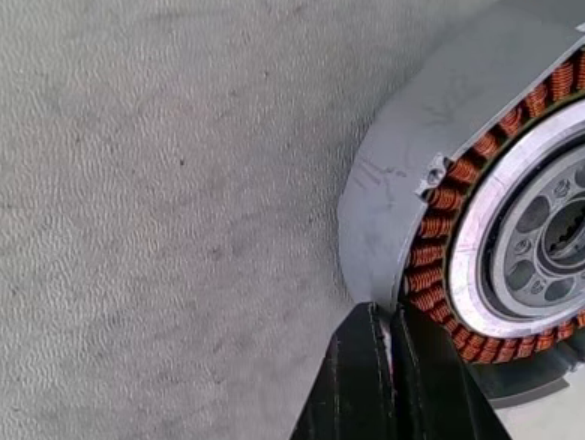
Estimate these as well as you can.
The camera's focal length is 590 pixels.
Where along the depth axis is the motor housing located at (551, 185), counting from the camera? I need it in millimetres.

107mm.

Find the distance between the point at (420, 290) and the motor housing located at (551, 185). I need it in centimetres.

3.1cm.

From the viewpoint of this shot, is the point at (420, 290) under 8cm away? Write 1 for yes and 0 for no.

0

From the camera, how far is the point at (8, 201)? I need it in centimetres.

9.2cm.

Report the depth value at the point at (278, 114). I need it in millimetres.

108mm.

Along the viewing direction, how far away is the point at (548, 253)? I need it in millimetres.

120mm.

